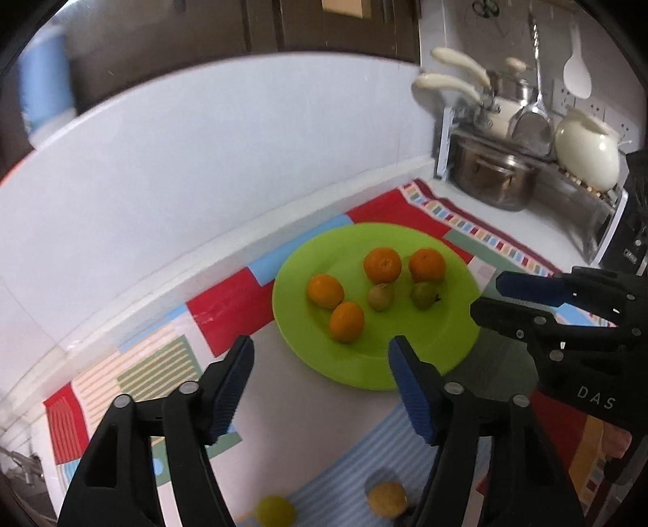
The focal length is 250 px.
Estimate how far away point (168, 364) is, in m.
0.21
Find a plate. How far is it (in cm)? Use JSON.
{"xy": [442, 333], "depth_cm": 20.6}
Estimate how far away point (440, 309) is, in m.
0.23
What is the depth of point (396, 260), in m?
0.24
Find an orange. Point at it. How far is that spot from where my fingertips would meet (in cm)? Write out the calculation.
Where the fingertips would meet: pixel (320, 339), depth ≈ 13.1 cm
Orange: pixel (347, 319), depth ≈ 20.0 cm
Forward = object depth - fingertip depth = 20.0 - 13.1 = 6.9 cm
Right of the fingertips ≈ 2.2 cm
Down from the fingertips ≈ 0.1 cm
Total distance = √(forward² + right² + down²) = √(6.9² + 2.2² + 0.1²) = 7.2 cm
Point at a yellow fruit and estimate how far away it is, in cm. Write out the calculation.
Location: (325, 290)
Edge pixels: (319, 305), (333, 277)
Apparent size = √((333 - 319)² + (305 - 277)²) = 31 px
Actual size ≈ 2.9 cm
Depth = focal length × actual size / apparent size = 250 × 2.9 / 31 = 23.4 cm
